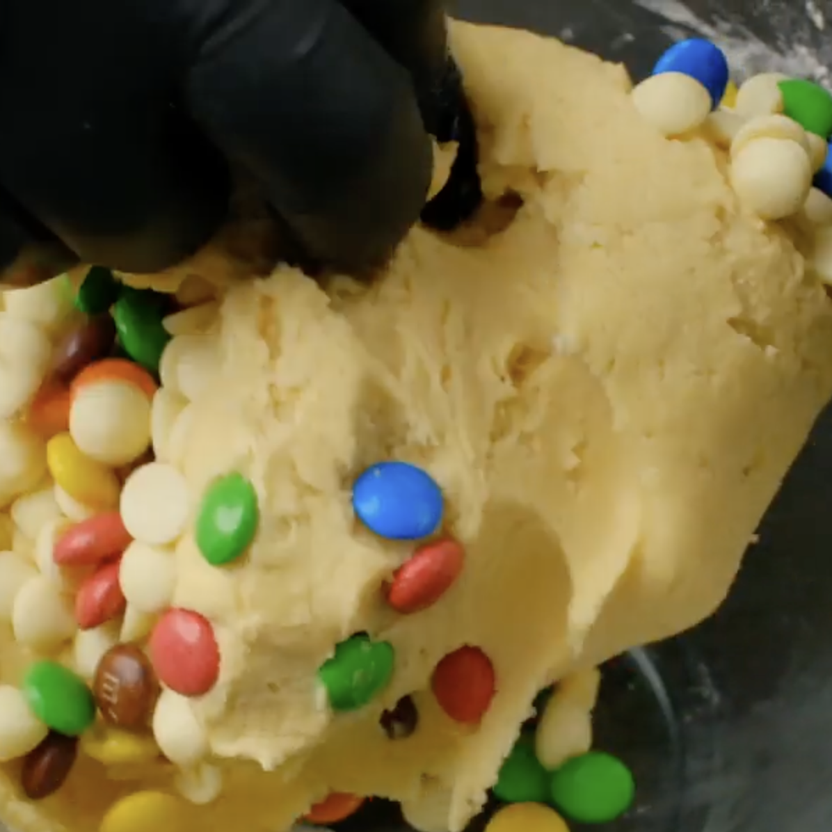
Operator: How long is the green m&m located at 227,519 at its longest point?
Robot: 1.3 centimeters
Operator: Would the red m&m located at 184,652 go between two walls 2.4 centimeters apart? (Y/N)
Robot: Y
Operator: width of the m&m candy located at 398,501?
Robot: 1.3 centimeters
